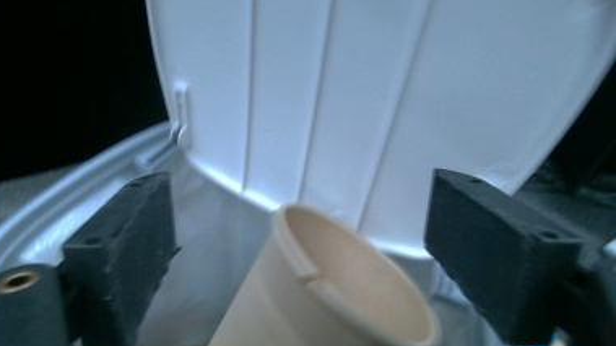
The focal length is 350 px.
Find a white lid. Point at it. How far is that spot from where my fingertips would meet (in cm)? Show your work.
Where the fingertips would meet: pixel (298, 186), depth: about 11.2 cm
White lid: pixel (351, 80), depth: about 14.0 cm
Ahead = object depth - fingertip depth = 14.0 - 11.2 = 2.8 cm
Right of the fingertips: about 2.3 cm
Down from the fingertips: about -4.0 cm
Total distance = sqrt(ahead^2 + right^2 + down^2) = sqrt(2.8^2 + 2.3^2 + (-4.0)^2) = 5.4 cm
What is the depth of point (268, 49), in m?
0.151
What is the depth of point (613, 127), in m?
1.253
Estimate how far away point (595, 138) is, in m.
1.326
